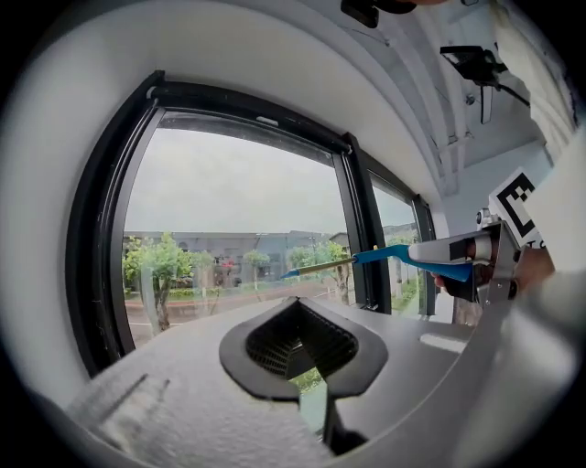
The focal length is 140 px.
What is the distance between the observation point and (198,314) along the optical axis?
0.960 feet

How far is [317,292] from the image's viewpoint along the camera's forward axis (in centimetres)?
49.7

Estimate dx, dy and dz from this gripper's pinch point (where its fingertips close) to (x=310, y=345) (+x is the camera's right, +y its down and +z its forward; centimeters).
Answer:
(0.4, 3.0, -2.8)

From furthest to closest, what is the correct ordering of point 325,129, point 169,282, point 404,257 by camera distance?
1. point 325,129
2. point 169,282
3. point 404,257

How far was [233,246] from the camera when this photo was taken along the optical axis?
382 mm

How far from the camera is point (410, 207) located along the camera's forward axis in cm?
140.3

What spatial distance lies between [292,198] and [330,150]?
0.31 metres

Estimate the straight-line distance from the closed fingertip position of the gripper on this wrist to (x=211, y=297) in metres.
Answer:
0.34

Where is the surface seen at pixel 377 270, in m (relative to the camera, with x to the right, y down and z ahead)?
(0.342, 0.164, 0.505)

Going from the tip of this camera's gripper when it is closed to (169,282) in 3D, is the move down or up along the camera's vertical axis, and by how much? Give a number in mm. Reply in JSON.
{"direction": "down", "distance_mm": 84}

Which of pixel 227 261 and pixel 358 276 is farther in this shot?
pixel 358 276

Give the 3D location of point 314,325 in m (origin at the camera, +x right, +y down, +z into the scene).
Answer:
(0.014, 0.064, 0.081)

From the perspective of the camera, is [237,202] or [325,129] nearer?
[237,202]

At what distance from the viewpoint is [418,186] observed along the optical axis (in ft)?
4.22

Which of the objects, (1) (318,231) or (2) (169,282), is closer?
(2) (169,282)

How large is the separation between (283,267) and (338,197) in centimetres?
43.0

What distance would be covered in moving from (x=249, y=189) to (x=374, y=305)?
25.61 inches

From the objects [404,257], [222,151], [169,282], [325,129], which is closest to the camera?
[404,257]

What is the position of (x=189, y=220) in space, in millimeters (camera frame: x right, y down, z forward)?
(-288, -26, 329)

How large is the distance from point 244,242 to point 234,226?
5.8 centimetres

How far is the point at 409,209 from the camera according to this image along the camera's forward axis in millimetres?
1349

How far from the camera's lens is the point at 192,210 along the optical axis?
1.102ft

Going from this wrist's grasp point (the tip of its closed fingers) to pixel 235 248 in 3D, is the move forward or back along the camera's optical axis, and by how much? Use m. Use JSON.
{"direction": "forward", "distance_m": 0.274}

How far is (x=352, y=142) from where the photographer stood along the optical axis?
0.62m

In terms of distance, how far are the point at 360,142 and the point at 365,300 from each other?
0.85 m

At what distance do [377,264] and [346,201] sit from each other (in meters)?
0.31

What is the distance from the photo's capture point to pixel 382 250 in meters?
0.19
